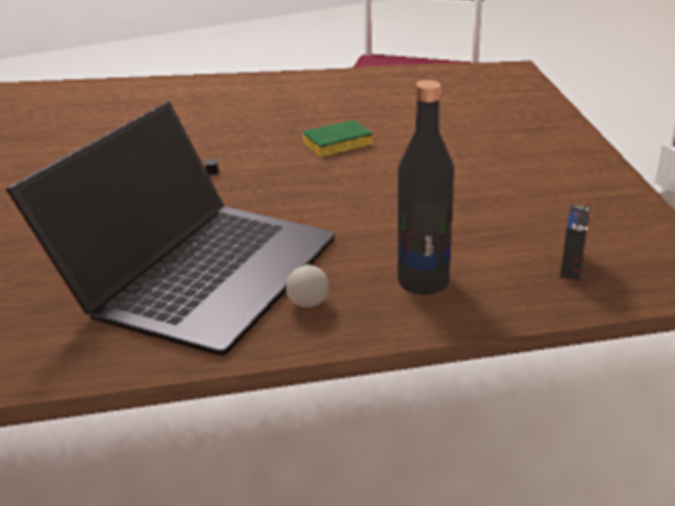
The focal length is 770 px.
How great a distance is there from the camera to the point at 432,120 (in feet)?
3.164

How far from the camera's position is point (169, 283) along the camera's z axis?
1.119 metres

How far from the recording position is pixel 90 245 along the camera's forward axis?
108.8 centimetres

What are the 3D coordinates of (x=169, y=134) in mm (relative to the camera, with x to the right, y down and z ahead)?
(-249, -181, 1221)

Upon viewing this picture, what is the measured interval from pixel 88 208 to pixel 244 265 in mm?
216

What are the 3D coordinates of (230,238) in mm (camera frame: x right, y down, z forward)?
(-158, -23, 1212)

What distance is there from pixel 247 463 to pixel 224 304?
0.828 m

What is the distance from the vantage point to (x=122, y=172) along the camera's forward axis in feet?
3.754

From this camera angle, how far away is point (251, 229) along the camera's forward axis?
122.9 cm

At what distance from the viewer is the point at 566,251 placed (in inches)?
42.36

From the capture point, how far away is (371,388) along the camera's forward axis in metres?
1.967

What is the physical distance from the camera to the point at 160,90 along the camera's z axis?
175.6 cm

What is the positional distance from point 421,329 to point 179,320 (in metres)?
0.312

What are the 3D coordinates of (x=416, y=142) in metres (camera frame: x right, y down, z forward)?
(0.102, -0.144, 0.983)

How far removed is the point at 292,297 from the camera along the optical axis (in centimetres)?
105.4
